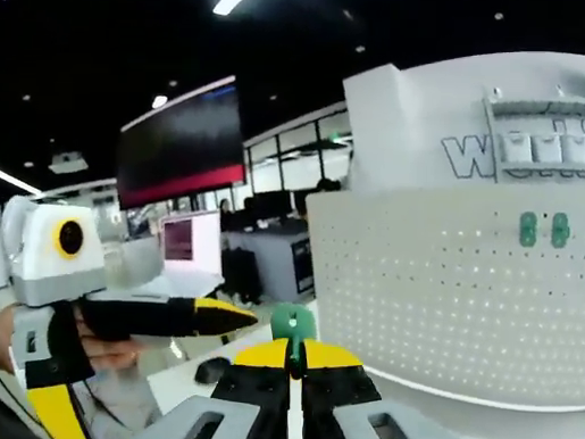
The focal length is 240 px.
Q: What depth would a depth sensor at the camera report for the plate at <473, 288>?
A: Maybe 10.2 inches.
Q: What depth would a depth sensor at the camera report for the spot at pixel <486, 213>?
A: Maybe 9.4 inches.
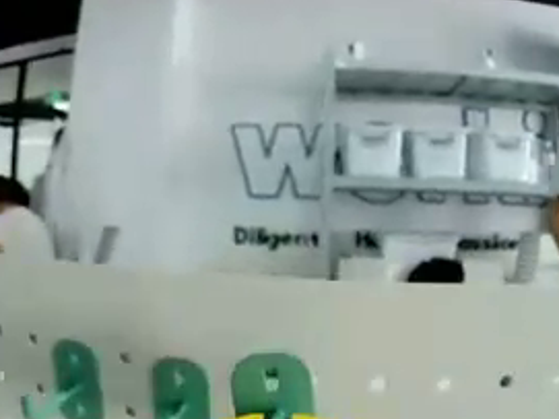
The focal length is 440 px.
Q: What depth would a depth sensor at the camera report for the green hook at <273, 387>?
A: Maybe 4.8 inches.
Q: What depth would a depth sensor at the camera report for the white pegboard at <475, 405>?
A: Maybe 5.9 inches.
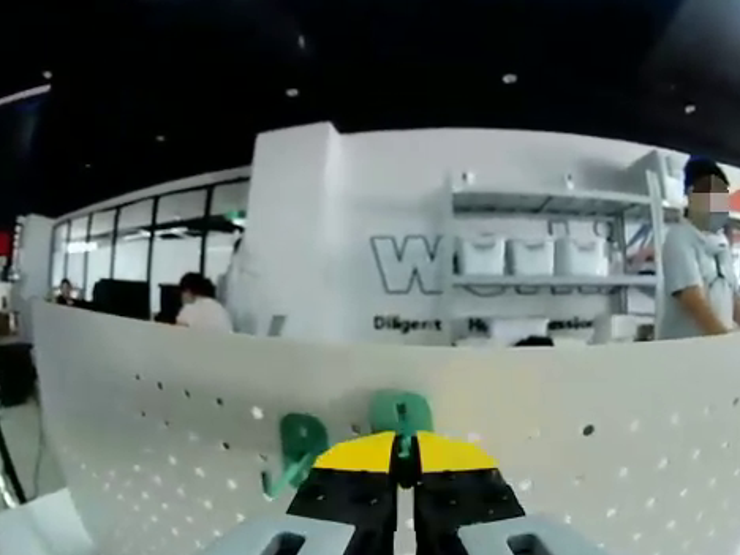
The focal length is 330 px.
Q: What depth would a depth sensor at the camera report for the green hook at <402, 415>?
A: Maybe 5.0 inches.
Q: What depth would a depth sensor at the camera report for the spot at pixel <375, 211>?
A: Maybe 107.5 inches.
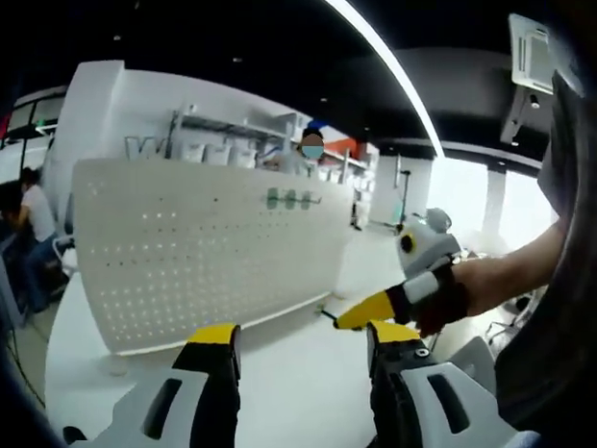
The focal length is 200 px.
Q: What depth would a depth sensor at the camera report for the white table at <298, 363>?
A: Maybe 13.8 inches.
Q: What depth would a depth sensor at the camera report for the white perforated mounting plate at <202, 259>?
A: Maybe 13.6 inches.
